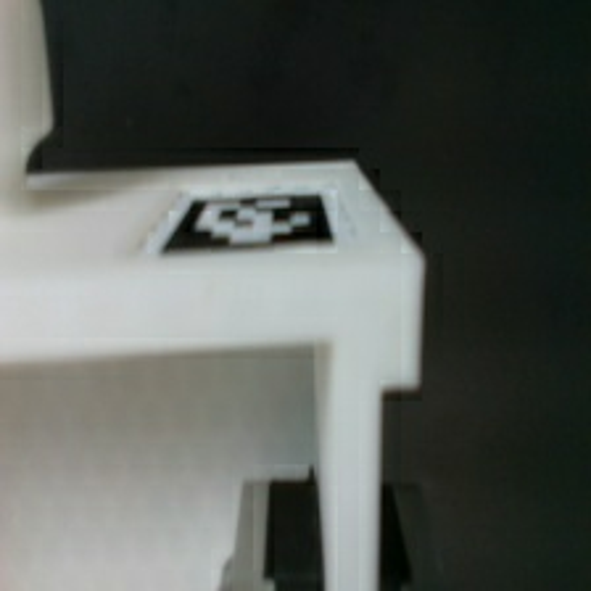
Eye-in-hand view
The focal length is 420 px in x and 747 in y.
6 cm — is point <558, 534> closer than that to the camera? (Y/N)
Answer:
N.
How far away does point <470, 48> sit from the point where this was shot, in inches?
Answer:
About 4.7 in.
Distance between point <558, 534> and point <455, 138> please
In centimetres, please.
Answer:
About 9.7 cm.
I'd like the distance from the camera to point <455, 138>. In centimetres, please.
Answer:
About 12.4 cm.
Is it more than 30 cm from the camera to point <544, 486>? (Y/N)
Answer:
N.
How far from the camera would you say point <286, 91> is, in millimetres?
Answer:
About 120 mm.
